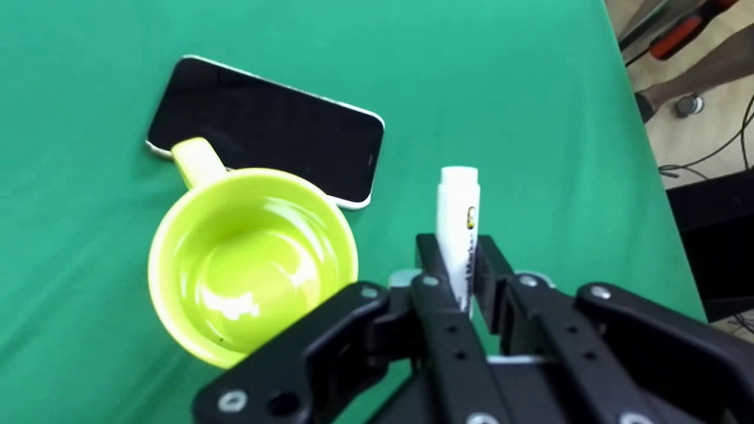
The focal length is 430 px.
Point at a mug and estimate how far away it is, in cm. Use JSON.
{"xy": [252, 252], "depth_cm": 26.0}
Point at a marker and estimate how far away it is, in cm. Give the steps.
Location: (456, 231)
Endpoints: (437, 240), (476, 242)
Size in pixels = √((476 − 437)² + (242 − 240)²) = 39 px
True size ≈ 1.4 cm
Depth = focal length × true size / size in pixels = 430 × 1.4 / 39 = 15.4 cm
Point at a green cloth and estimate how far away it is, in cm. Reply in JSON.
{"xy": [490, 78], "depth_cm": 36.3}
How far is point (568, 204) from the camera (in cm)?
34.6
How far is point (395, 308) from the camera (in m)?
0.123
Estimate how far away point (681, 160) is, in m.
1.537
